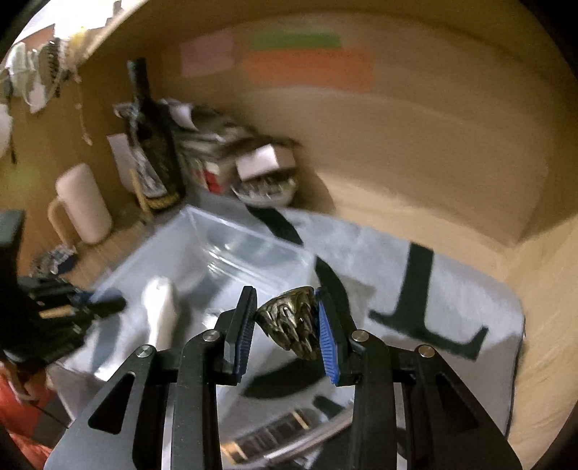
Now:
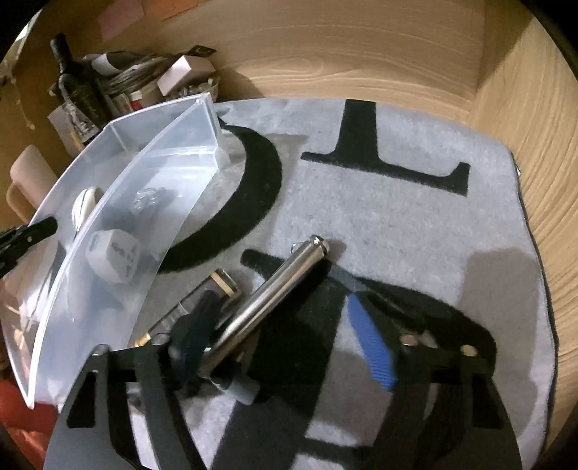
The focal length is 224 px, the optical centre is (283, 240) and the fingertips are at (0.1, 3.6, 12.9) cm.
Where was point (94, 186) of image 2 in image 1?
[168, 278]
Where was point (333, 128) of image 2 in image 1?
[396, 283]
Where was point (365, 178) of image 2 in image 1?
[410, 345]
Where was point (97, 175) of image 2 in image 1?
[168, 260]
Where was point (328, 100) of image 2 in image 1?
[395, 240]
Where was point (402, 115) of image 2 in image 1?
[452, 273]
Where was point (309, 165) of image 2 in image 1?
[372, 325]
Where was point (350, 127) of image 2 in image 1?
[409, 285]
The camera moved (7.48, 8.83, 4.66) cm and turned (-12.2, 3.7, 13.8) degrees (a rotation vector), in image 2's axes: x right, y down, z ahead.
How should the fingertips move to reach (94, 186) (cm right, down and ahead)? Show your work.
Same point in image 1: (168, 278)
Lens distortion: too large to triangulate
Depth by eye ≈ 19.1 cm
Right of the camera ≈ -22.7 cm
Down from the camera ≈ -6.5 cm
From the fingertips = (right, down, depth) - fingertips = (-22.7, -6.5, 19.1) - (0.1, 3.6, 12.9) = (-22.8, -10.1, 6.2) cm
Would the fingertips close on that exact spot? no
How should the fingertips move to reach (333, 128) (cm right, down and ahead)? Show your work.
Same point in image 1: (396, 283)
Lens distortion: too large to triangulate
Depth by eye ≈ 22.1 cm
Right of the camera ≈ 5.6 cm
Down from the camera ≈ -12.4 cm
From the fingertips = (right, down, depth) - fingertips = (5.6, -12.4, 22.1) - (0.1, 3.6, 12.9) = (5.5, -16.0, 9.2) cm
Would the fingertips close on that exact spot? no
